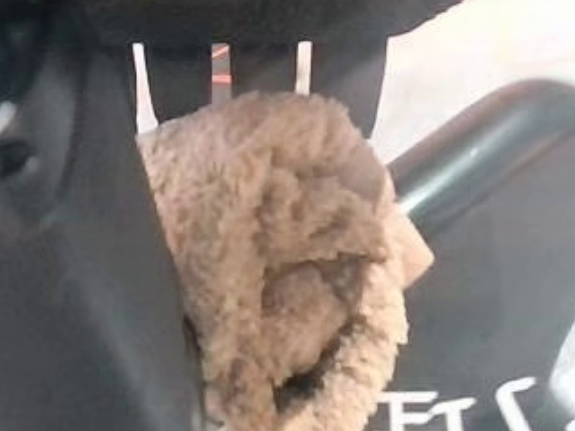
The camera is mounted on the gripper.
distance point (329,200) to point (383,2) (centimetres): 3.4
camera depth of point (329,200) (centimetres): 8.7
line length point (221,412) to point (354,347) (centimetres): 2.5
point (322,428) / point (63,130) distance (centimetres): 6.5
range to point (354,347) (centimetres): 9.4
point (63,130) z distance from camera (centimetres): 5.1
